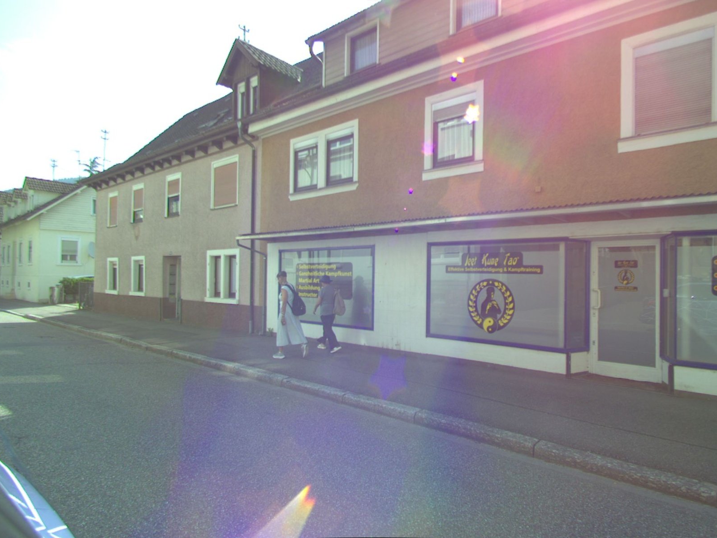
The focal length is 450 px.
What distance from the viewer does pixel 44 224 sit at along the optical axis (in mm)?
27962

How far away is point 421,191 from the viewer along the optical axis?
840cm

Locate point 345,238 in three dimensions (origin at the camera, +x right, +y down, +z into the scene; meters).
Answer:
(-0.27, -0.64, 9.67)

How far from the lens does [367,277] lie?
30.7 feet

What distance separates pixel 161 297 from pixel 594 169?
14.1 meters

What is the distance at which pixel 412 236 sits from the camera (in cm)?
850

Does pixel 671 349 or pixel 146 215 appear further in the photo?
pixel 146 215

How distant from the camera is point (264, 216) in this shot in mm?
11763

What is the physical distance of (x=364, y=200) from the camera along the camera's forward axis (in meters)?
9.38

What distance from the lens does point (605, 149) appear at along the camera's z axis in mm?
6315

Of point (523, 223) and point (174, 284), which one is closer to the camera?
point (523, 223)

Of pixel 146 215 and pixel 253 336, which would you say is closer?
pixel 253 336

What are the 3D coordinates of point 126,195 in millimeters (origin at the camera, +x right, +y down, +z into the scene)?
(-9170, -2835, 18063)

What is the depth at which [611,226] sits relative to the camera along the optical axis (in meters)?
6.20

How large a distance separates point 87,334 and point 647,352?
576 inches

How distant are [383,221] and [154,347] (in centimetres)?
611

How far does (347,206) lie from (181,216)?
7508 millimetres

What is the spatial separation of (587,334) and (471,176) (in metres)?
3.13

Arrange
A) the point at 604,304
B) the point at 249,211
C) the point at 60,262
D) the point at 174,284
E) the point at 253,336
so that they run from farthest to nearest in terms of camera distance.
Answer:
the point at 60,262 > the point at 174,284 > the point at 249,211 > the point at 253,336 > the point at 604,304

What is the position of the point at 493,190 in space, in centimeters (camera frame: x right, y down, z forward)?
(226, -128, 739)

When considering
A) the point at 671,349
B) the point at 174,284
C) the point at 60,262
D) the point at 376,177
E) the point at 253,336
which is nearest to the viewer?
the point at 671,349

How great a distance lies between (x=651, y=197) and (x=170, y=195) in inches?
565

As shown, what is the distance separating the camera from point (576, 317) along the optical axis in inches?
260
